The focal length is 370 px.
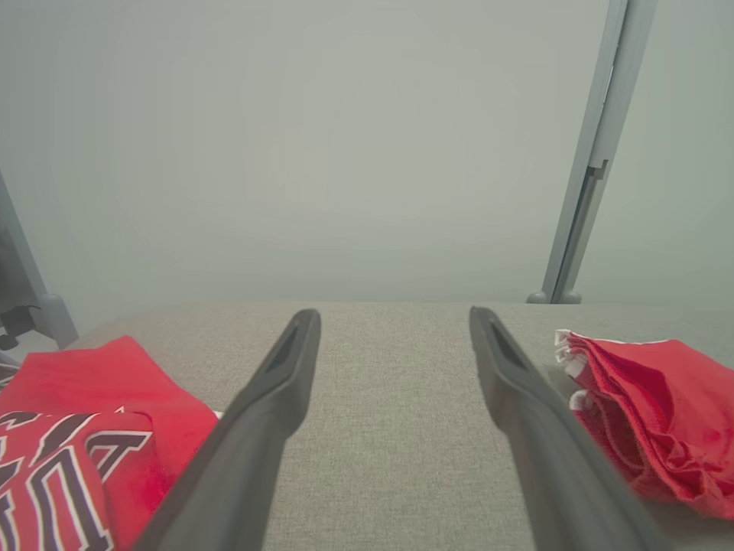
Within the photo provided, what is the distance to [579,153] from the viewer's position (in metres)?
0.628

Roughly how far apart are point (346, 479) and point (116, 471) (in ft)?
0.409

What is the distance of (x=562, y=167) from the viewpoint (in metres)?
0.636

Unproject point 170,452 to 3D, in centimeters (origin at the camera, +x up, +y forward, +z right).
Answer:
(-9.6, 20.7, -10.7)

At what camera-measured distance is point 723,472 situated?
0.168 metres

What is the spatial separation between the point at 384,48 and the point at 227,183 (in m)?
0.327

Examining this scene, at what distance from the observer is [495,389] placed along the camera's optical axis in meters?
0.078

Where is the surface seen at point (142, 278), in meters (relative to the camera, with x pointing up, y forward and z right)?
(-0.007, 0.730, -0.415)

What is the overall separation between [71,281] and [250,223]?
0.362 m

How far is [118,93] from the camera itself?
0.594 metres

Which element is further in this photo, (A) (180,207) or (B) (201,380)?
(A) (180,207)

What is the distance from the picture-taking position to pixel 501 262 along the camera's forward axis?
2.347 ft

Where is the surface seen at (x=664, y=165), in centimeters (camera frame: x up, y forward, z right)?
(19.8, 62.6, 53.1)

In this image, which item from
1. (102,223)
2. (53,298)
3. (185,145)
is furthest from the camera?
(53,298)

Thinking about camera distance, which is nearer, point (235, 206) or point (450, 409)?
point (450, 409)

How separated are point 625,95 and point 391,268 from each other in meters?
0.491

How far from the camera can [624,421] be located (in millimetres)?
221

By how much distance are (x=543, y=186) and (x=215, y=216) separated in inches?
22.76

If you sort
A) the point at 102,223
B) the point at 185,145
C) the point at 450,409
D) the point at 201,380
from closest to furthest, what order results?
the point at 450,409, the point at 201,380, the point at 185,145, the point at 102,223

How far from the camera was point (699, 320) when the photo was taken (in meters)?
0.410

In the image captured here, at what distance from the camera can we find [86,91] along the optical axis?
0.591 m

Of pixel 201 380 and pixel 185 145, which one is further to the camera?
pixel 185 145

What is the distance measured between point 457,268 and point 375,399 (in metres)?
0.473
